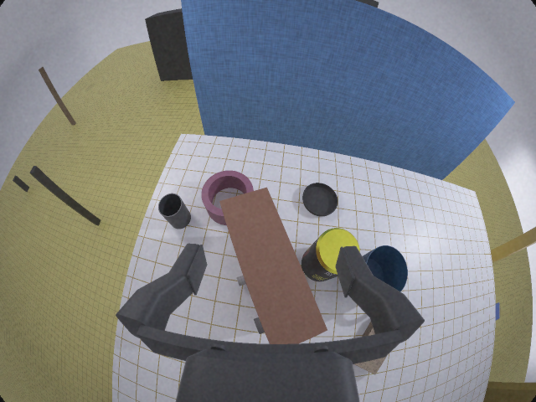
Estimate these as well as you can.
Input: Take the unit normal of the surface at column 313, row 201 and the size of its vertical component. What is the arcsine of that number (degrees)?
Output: 90
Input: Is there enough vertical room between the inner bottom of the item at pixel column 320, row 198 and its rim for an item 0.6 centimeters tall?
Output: yes
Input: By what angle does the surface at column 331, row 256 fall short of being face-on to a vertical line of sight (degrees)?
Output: 0
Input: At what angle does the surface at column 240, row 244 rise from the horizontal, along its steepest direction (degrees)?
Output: 0
